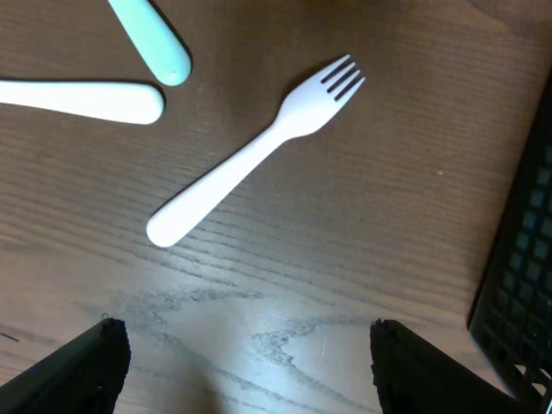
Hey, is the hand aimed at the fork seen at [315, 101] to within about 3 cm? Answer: No.
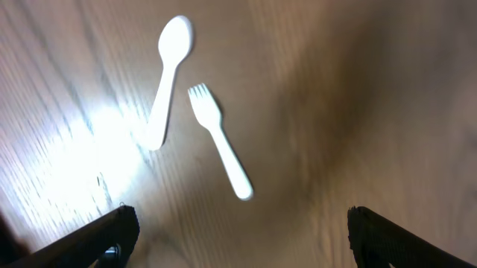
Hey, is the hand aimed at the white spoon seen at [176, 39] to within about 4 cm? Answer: No.
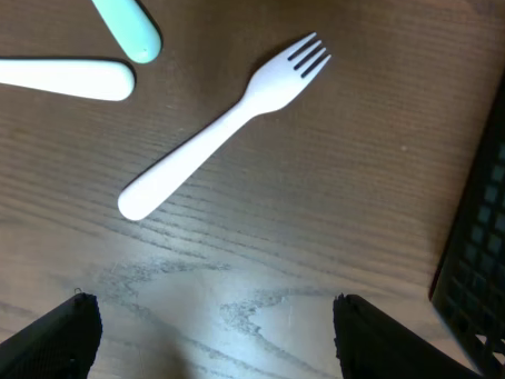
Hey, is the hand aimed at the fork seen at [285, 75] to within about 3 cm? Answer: No.
